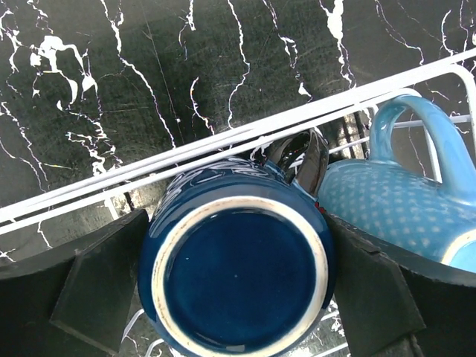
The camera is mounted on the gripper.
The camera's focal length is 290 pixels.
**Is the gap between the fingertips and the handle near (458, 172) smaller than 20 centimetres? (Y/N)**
Y.

